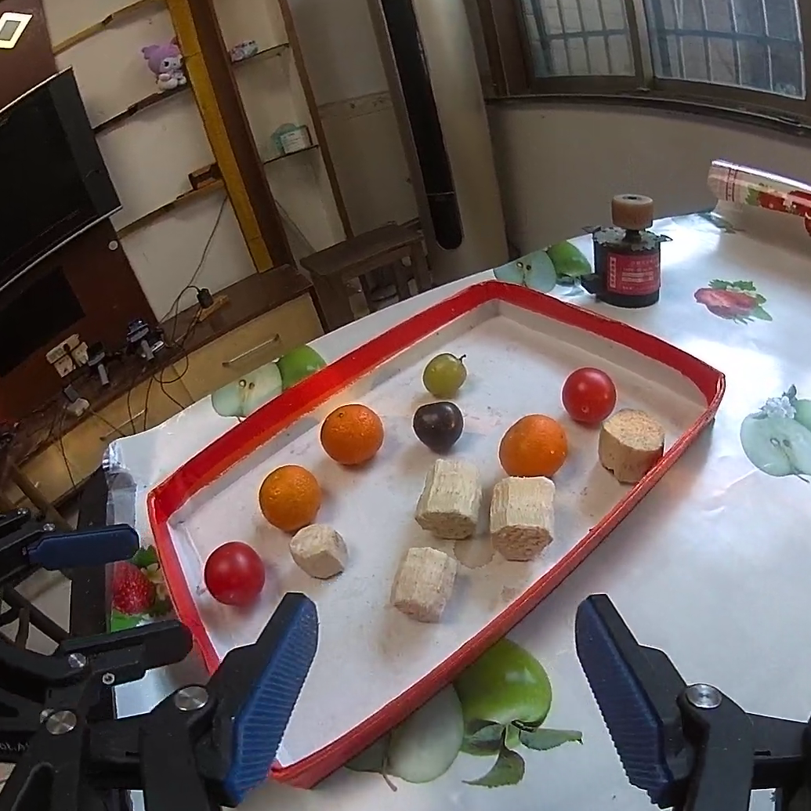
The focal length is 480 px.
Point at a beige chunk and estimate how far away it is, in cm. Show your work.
Location: (519, 500)
Endpoints: (522, 477), (522, 560)
Span in the image = 560 − 477 = 83 px
Actual span ≈ 3.7 cm
Depth = focal length × actual span / span in the image = 480 × 3.7 / 83 = 21.4 cm
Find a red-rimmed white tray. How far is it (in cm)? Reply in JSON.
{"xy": [381, 663], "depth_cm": 19.6}
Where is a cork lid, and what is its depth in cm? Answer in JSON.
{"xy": [633, 210], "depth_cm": 30.6}
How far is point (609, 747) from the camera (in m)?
0.154
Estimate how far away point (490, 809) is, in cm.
14.7
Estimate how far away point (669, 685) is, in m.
0.077
